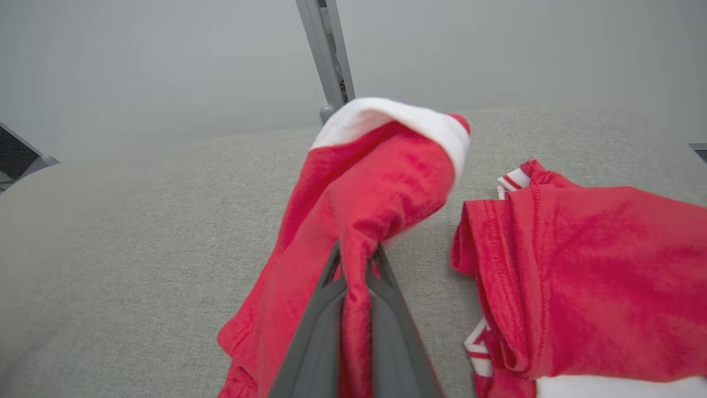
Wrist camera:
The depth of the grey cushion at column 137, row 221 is 33.1cm.
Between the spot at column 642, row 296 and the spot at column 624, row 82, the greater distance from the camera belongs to the spot at column 624, row 82.
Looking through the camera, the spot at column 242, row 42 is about 54.5cm away.
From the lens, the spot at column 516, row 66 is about 52.8cm away.
